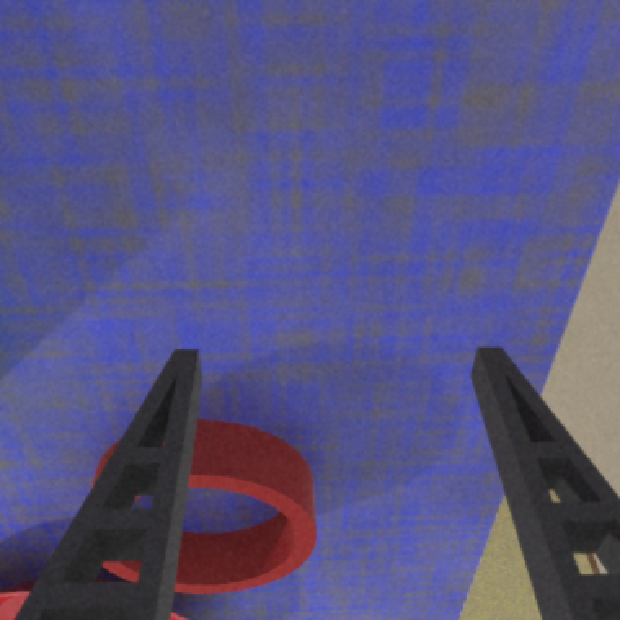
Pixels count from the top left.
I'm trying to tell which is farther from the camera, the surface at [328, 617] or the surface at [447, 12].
the surface at [328, 617]
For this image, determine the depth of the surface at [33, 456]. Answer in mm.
249 millimeters
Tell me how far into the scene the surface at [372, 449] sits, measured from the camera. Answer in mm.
255 millimeters
